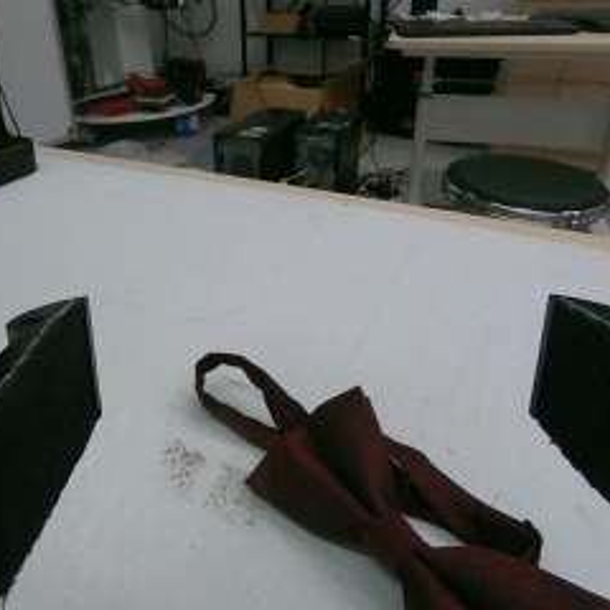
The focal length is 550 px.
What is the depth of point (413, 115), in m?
2.875
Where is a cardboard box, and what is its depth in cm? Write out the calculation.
Location: (273, 90)
Edges: (232, 101), (358, 84)
Apparent span = sqrt((358 - 232)**2 + (101 - 84)**2) = 127 px
Real span ~ 62.8 cm
Distance from the camera = focal length * real span / apparent span = 550 * 62.8 / 127 = 272.0 cm
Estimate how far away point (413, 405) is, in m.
0.258
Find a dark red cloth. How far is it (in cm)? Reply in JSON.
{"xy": [336, 476], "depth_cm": 20.5}
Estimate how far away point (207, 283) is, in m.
0.356
